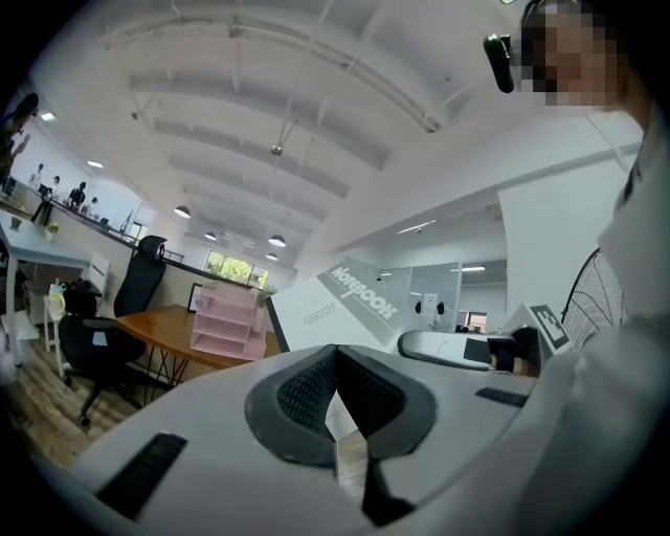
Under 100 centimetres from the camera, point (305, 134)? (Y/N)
N
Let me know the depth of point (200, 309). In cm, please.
It's roughly 51.1 centimetres from the lens.
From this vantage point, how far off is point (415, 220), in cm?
Its depth is about 169.5 centimetres.
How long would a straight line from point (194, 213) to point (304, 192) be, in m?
Straight line: 4.584 metres.
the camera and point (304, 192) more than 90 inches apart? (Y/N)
Y
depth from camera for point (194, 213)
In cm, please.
Somewhere near 466.2 centimetres.
